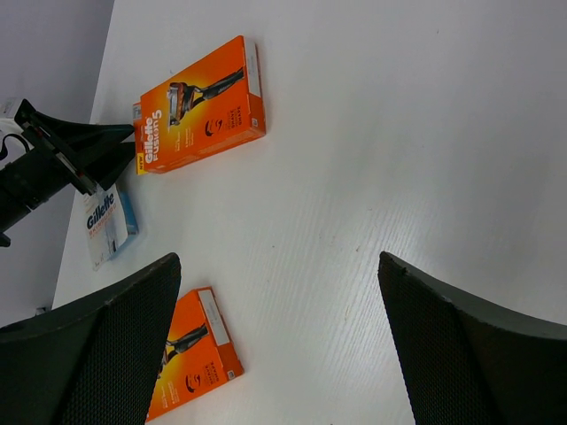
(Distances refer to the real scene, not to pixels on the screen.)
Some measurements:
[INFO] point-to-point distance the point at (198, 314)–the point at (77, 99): 469 millimeters
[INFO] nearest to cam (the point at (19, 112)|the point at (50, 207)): the point at (19, 112)
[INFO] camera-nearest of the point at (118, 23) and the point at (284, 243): the point at (284, 243)
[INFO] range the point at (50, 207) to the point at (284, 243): 510 millimeters
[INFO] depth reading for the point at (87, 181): 430 millimeters
